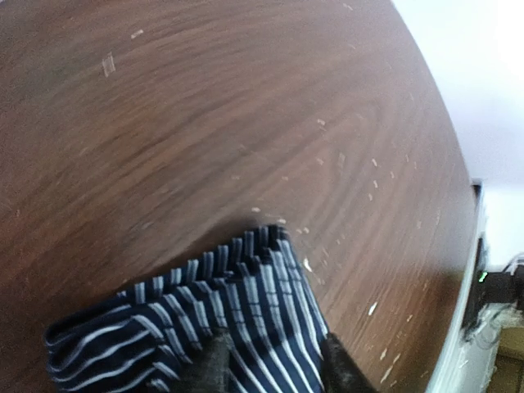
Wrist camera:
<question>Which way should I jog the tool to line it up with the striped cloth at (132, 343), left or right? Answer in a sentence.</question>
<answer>To center on the striped cloth at (132, 343), the arm must translate left.</answer>
